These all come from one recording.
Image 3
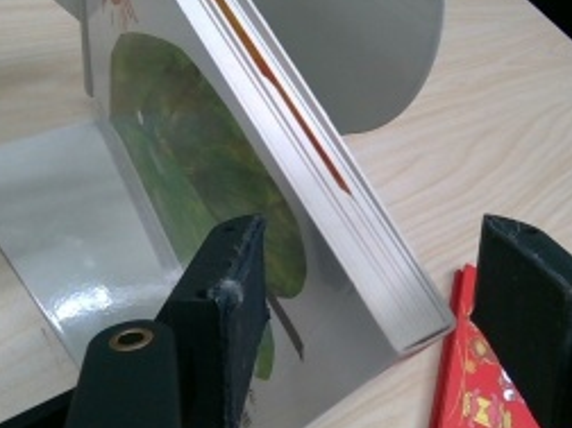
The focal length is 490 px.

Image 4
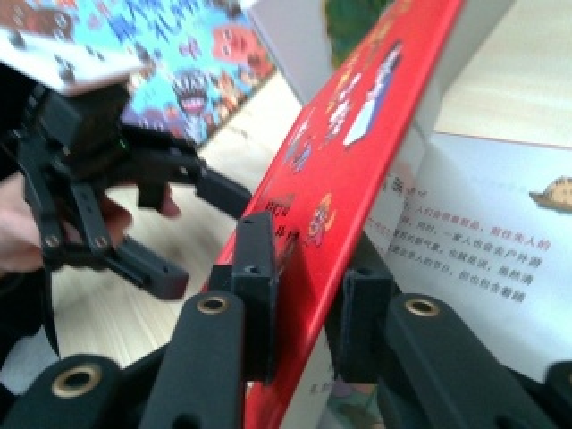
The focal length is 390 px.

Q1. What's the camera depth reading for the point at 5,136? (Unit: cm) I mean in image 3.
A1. About 24.3 cm

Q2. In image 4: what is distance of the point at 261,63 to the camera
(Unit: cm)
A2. About 43.6 cm

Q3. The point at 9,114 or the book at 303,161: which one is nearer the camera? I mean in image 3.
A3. The book at 303,161

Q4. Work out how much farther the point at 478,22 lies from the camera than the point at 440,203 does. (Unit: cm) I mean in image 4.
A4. About 5.9 cm

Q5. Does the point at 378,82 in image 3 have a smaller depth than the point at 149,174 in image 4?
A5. Yep

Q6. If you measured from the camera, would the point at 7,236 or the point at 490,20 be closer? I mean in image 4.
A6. The point at 7,236

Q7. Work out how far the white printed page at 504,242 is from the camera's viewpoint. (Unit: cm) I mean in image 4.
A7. About 19.1 cm

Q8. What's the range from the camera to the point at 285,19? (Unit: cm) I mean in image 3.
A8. About 15.0 cm

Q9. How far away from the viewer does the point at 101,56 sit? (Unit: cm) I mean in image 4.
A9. About 21.8 cm

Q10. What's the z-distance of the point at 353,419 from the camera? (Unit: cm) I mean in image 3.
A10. About 20.7 cm

